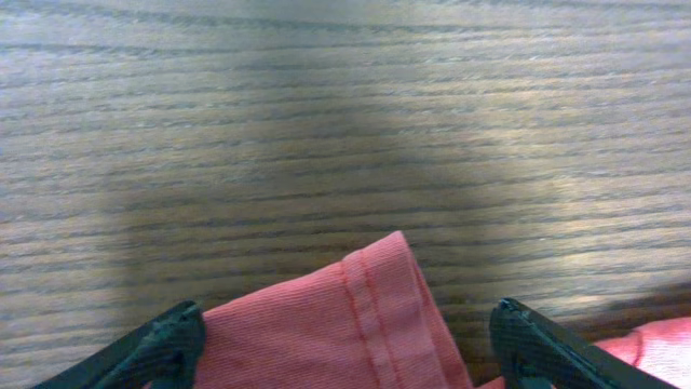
Input: How far are the tips of the gripper jaws from the red cloth @ (341, 329)?
Output: About 0.4cm from the red cloth @ (341, 329).
